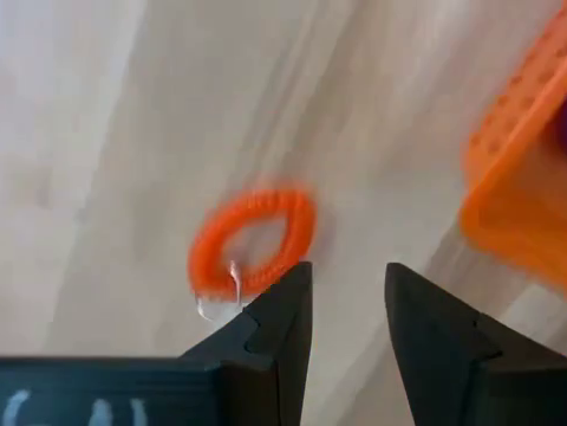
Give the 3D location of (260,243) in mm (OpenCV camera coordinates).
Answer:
(-10, 13, 169)

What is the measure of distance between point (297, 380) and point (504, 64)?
0.125m

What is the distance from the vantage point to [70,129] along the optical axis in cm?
16.2

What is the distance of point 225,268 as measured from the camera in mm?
172

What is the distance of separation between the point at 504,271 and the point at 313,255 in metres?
0.083

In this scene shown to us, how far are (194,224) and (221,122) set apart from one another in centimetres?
4.6

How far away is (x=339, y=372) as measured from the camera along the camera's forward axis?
7.47 inches

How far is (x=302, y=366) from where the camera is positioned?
0.084 metres

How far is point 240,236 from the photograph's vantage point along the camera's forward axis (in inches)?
6.63

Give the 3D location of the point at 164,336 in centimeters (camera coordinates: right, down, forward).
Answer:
(-5.8, 6.1, 19.5)

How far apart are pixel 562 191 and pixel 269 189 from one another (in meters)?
0.111

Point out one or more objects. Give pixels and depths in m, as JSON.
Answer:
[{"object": "orange keychain", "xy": [254, 237], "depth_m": 0.168}]

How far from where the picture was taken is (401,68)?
13.6 centimetres

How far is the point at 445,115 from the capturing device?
138 millimetres

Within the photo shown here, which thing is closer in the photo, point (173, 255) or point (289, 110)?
point (289, 110)

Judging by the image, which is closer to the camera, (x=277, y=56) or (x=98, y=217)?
(x=277, y=56)

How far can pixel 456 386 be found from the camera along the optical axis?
0.062 metres

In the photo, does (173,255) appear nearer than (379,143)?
No
